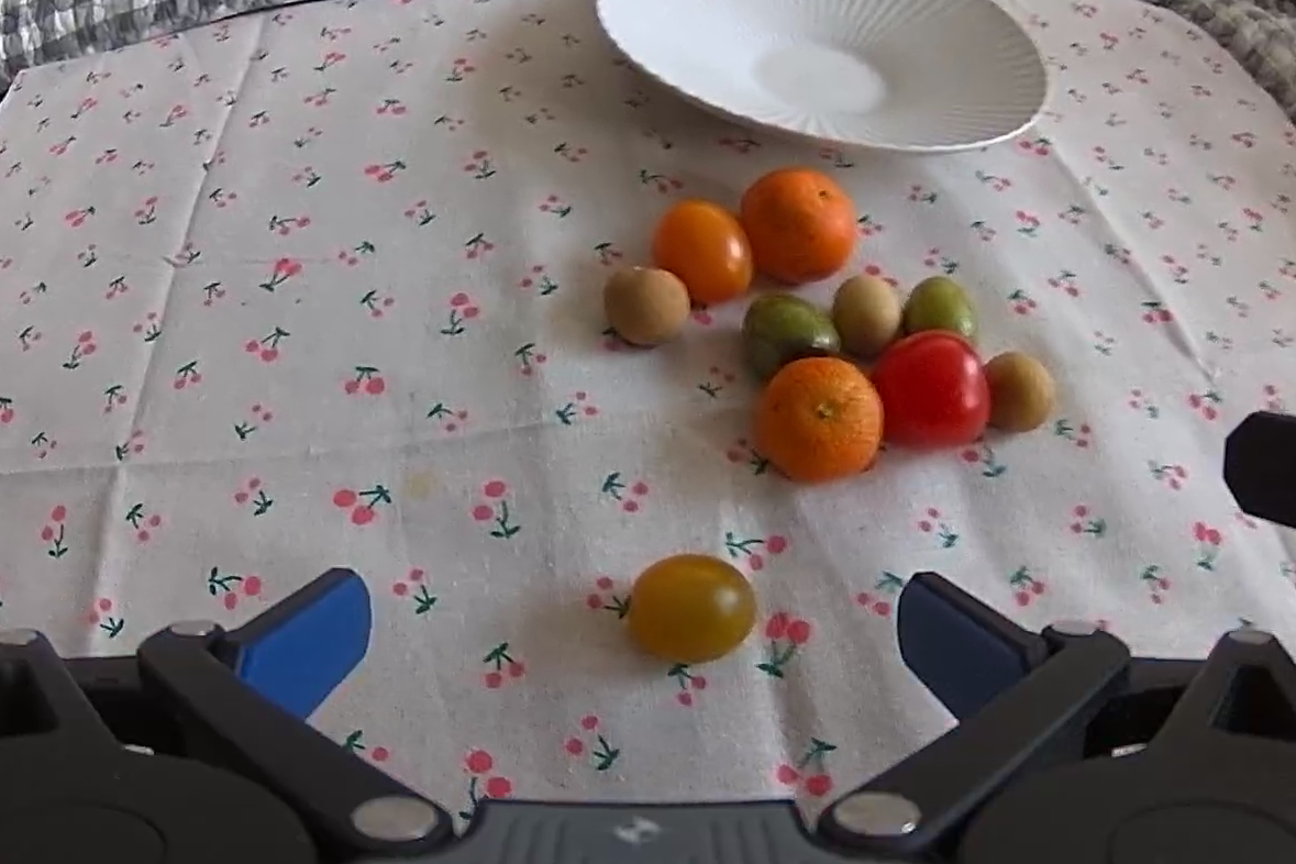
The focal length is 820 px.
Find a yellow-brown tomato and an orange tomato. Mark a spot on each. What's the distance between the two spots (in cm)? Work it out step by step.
Yellow-brown tomato: at (693, 606), depth ≈ 19.9 cm
Orange tomato: at (701, 248), depth ≈ 27.5 cm
Difference across the image ≈ 10.2 cm
Depth difference = 27.5 − 19.9 = 7.6 cm
Total distance = √(difference across the image² + depth difference²) = √(10.2² + 7.6²) = 12.7 cm
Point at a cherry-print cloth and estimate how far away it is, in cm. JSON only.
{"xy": [205, 305], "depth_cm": 28.2}
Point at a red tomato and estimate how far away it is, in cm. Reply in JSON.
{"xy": [930, 388], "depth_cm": 23.8}
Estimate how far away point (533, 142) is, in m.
0.34
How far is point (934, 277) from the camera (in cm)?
27.2
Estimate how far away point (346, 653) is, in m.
0.13
